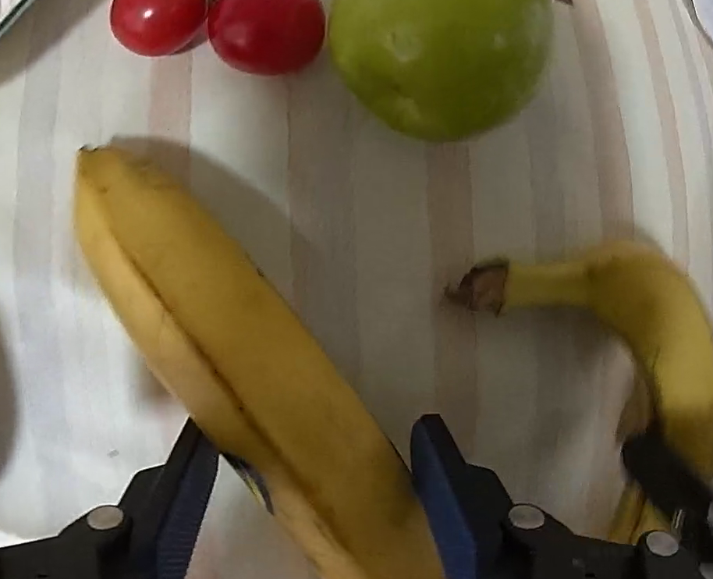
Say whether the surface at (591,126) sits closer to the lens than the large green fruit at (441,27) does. no
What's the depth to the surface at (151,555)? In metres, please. 0.064 meters
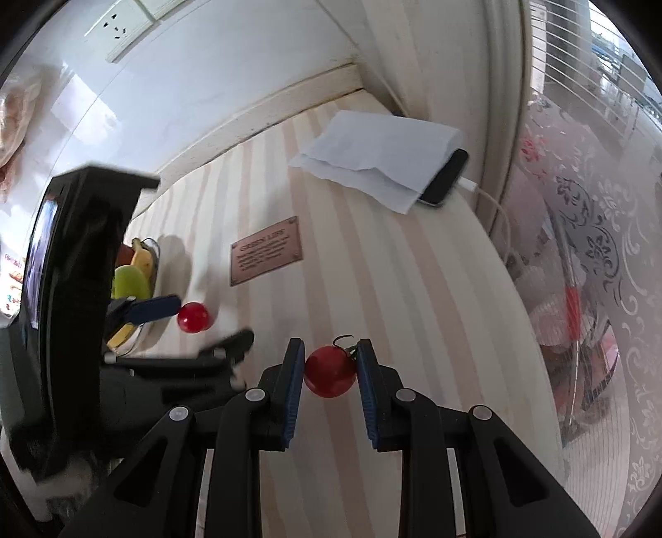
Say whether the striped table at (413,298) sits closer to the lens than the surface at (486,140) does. yes
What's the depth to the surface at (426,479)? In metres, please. 0.042 meters
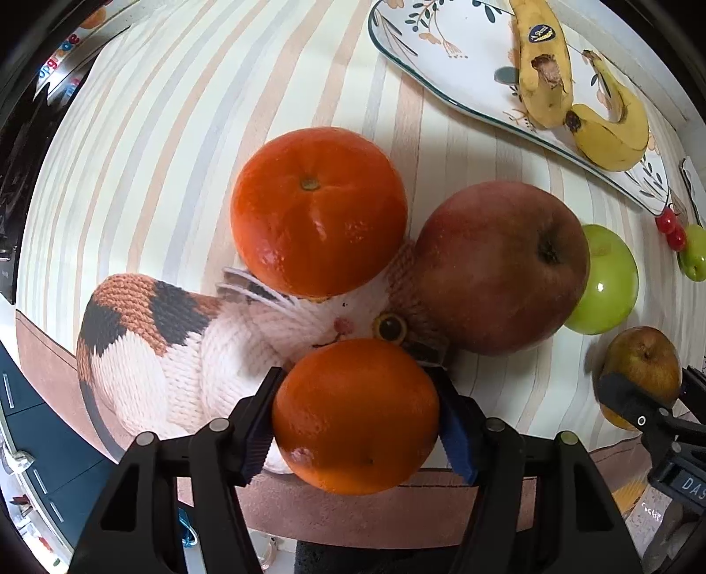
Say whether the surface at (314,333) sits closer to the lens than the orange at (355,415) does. no
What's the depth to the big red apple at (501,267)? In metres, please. 0.064 meters
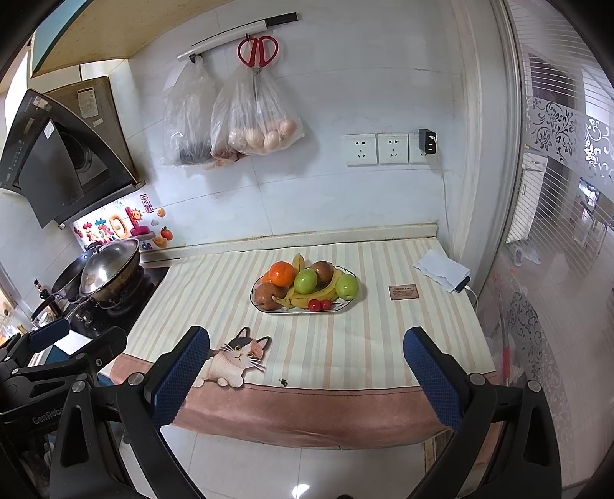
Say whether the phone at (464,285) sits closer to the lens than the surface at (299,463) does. yes
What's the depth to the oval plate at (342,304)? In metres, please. 0.554 meters
